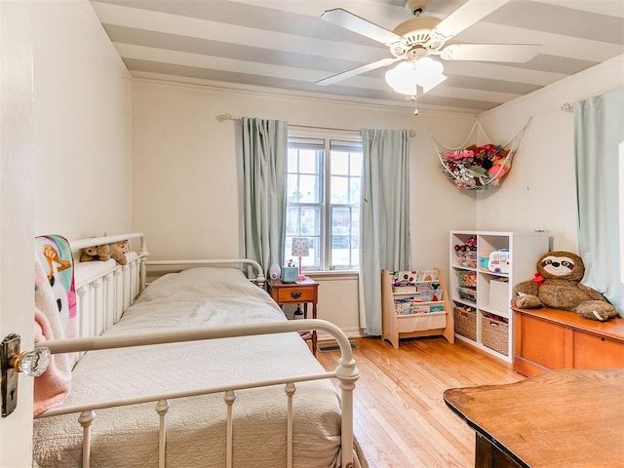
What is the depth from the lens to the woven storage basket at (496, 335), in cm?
293.7
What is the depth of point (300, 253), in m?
2.924
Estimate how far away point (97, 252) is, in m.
1.637
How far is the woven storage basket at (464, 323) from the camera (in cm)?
328.5
